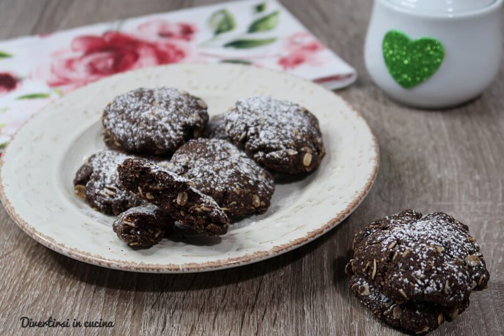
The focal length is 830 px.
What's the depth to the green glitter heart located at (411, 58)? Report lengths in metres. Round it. 0.52 m
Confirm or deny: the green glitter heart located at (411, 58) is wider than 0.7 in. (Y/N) Y
